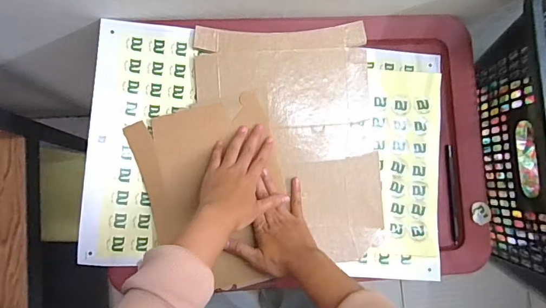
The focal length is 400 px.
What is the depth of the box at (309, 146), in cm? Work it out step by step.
Endpoints: (123, 134), (372, 134)
Real span ≈ 34.5 cm
Span in pixels = 372 - 123 = 249 px
Depth = focal length * real span / span in pixels = 400 * 34.5 / 249 = 55.4 cm
